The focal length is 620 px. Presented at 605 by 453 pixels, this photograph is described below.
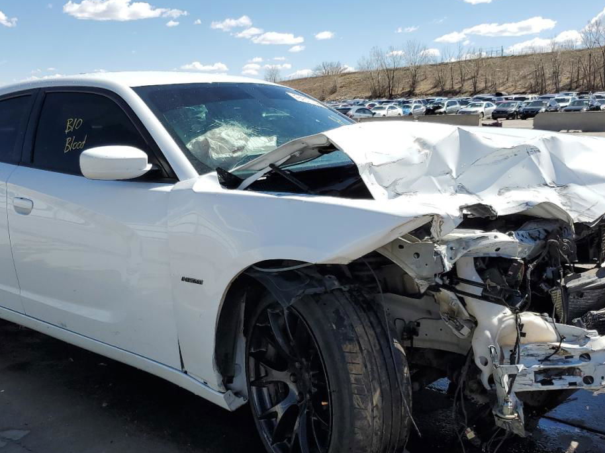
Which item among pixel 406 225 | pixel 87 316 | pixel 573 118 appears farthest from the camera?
pixel 573 118

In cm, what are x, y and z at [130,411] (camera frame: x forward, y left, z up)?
(327, 92, -99)

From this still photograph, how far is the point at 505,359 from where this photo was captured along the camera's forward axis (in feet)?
7.16

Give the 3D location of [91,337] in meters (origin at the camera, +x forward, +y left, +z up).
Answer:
(3.16, 1.09, -0.57)

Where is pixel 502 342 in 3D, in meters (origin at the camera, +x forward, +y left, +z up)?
(2.20, -0.70, -0.41)

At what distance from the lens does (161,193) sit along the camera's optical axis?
276 centimetres

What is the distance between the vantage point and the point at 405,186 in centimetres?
236

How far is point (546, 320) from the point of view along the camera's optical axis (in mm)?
2267

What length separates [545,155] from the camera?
2.74m

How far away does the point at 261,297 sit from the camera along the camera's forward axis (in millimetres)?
2586

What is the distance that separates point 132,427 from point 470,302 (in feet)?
6.11

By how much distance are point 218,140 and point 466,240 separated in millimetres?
1395

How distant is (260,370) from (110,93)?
163 centimetres

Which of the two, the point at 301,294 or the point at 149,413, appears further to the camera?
the point at 149,413

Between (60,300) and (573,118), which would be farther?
(573,118)

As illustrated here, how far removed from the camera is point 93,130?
3247 mm

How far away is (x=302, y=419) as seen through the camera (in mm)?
2497

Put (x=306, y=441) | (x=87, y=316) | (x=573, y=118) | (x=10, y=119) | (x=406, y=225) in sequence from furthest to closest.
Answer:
1. (x=573, y=118)
2. (x=10, y=119)
3. (x=87, y=316)
4. (x=306, y=441)
5. (x=406, y=225)

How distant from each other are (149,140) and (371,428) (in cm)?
167

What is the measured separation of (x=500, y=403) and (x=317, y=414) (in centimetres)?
71

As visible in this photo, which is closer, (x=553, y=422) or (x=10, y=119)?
(x=553, y=422)

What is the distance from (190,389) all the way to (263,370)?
0.40 m

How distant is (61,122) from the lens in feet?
11.3
